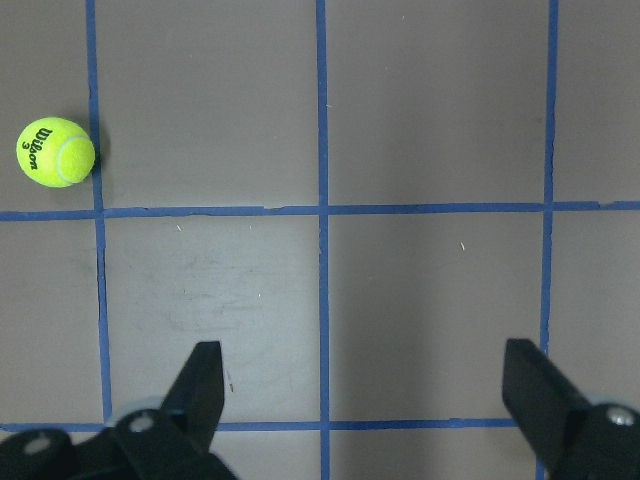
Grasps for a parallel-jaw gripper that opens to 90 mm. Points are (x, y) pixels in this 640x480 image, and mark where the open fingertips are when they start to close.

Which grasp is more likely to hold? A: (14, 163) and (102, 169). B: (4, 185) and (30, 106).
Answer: A

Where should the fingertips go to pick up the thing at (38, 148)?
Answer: [[46, 196], [72, 110]]

